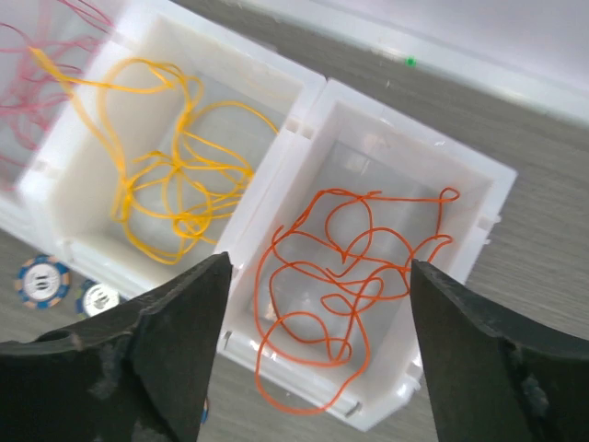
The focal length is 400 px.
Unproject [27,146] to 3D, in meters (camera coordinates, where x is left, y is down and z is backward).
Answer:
(0.208, -0.058, -0.325)

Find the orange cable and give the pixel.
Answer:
[349,267]

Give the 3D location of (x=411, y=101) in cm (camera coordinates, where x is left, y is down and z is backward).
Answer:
(-9.2, -9.3, -30.3)

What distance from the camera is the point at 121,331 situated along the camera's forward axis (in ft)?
0.265

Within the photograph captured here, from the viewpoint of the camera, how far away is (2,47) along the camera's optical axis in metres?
0.308

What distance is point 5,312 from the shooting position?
0.318 m

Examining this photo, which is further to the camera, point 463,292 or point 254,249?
point 254,249

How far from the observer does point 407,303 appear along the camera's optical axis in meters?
0.270

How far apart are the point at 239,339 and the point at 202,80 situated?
0.198 m

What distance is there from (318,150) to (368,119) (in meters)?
0.041

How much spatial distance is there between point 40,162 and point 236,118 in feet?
0.437

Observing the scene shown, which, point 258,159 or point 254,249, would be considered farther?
point 258,159

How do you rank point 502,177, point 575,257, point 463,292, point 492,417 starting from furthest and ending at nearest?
point 575,257 > point 502,177 > point 463,292 > point 492,417

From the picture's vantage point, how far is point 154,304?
0.327 feet

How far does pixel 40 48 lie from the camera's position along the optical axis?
33.1 centimetres

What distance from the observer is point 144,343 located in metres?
0.084

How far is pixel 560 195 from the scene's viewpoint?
0.283m

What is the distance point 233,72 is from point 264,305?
0.543 feet
